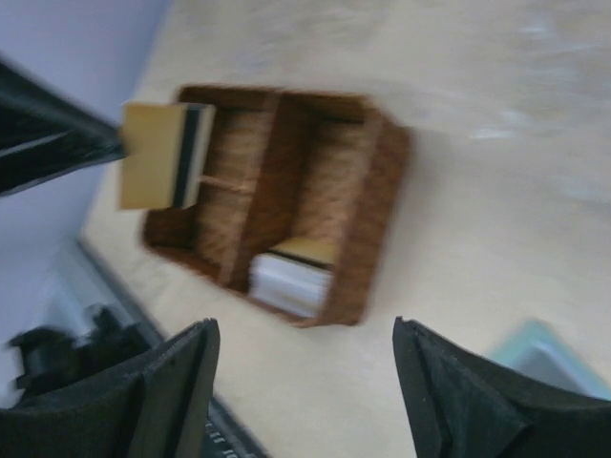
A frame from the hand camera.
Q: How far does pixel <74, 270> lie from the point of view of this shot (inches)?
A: Close to 27.5in.
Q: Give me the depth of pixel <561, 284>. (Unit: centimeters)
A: Estimated at 29.2cm.
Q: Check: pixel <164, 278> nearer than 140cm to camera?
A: Yep.
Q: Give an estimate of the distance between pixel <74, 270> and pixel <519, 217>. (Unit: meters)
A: I'd say 0.678m.
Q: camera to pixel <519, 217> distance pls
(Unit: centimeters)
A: Depth: 31.5cm.
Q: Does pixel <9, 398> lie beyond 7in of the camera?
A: Yep.
